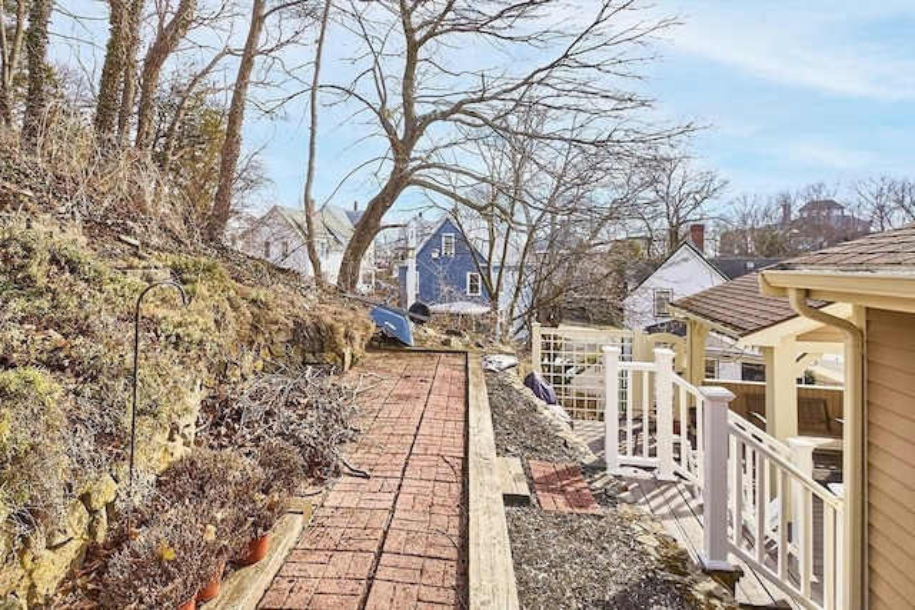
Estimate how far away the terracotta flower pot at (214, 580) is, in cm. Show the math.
Edge pixels: (225, 563), (198, 600)
Actual span ~ 16.5 cm
Span in the image = sqrt((225 - 198)**2 + (600 - 563)**2) = 46 px
Focal length ~ 520 px
Distance from the camera = focal length * actual span / span in the image = 520 * 16.5 / 46 = 186.5 cm
